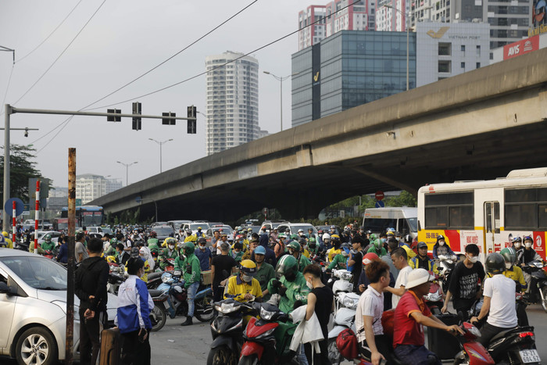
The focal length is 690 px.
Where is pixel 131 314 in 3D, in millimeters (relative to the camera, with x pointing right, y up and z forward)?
(-1568, -1460, 7656)

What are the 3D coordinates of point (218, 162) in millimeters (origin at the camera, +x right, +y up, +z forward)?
(-4242, 1565, 53344)

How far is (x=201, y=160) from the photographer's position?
5666cm

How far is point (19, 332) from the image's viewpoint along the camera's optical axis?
9.10 m

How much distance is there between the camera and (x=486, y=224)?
21.6m

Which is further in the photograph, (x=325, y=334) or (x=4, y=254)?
(x=4, y=254)

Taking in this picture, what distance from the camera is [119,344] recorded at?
7.65 meters

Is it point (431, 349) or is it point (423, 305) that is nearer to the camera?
point (423, 305)

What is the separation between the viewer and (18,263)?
980 centimetres

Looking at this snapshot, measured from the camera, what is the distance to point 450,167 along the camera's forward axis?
43875 mm

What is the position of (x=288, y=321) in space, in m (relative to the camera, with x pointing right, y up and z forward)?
(0.17, -1.55, 7.73)

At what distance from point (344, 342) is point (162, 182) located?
199 feet

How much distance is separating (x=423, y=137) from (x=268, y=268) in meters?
22.1

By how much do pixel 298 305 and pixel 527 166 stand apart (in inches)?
1418

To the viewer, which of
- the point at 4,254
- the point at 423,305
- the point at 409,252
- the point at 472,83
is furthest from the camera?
the point at 472,83

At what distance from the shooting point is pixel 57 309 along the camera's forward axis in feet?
29.9

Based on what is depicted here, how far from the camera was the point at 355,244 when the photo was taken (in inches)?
526

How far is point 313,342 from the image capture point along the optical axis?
24.3 feet

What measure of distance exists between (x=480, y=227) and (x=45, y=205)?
49.2 ft

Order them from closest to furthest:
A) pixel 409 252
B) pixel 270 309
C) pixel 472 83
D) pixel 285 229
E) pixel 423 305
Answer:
pixel 423 305
pixel 270 309
pixel 409 252
pixel 472 83
pixel 285 229

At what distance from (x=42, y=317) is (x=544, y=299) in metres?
11.5

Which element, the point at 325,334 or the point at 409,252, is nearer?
the point at 325,334

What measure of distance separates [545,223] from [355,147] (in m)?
18.4
